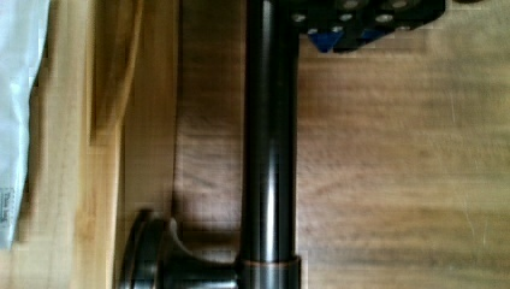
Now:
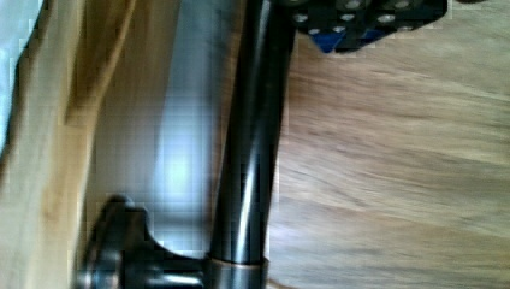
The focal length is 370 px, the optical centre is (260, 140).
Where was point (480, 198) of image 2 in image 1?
[339, 163]
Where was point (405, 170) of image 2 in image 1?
hidden
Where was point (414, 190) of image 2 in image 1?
hidden
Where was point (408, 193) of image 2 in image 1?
hidden
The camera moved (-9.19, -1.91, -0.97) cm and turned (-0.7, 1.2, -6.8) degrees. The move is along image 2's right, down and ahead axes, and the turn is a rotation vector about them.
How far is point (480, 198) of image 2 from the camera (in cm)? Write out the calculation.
Match in image 1: (339, 163)
Lens distortion: small
With the camera's turn undone = (339, 163) rotated by (0.7, -1.2, 6.8) degrees = (328, 167)
Disparity in x = 328 - 480 = -152 px
Pixels from centre = 328 - 260 = 68 px
Depth = (focal length * move right - pixels from centre * move ahead) / disparity = (370 * (-9.19) - 68 * (-0.97)) / (-152) = (-3400.3 - (-65.96)) / (-152) = -3334.34 / (-152) = 21.9 cm
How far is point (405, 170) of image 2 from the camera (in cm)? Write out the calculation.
Match in image 1: hidden, so can't triangulate
Depth by eye ~ 22.0 cm
